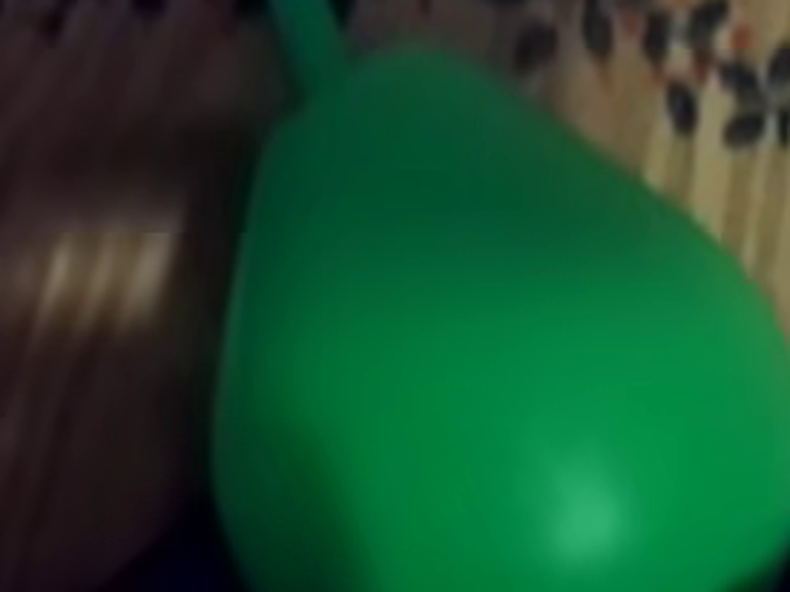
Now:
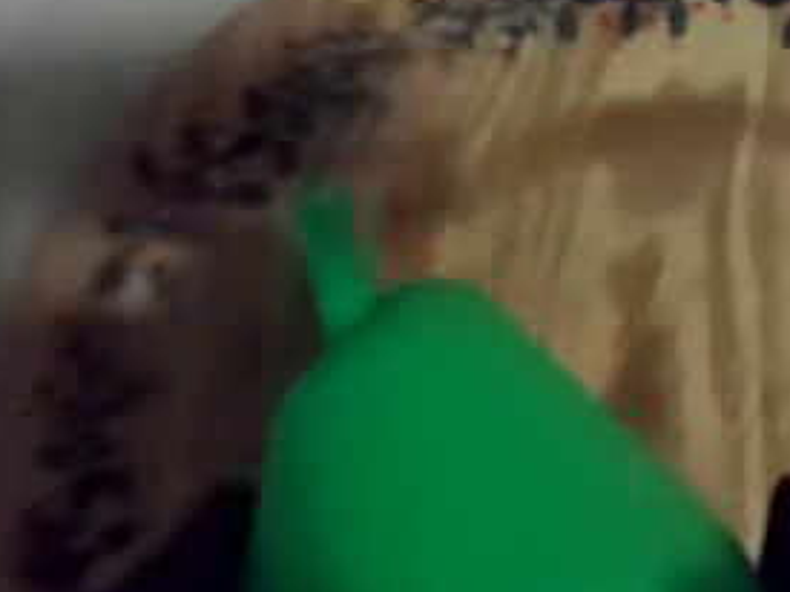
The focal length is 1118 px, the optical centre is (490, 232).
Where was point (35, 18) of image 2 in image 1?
out of view
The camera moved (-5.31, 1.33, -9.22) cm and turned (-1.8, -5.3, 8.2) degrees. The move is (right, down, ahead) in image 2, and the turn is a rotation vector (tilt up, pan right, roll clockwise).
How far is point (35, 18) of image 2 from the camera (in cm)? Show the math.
Same point in image 1: out of view, so can't triangulate
Estimated depth ≈ 22.2 cm
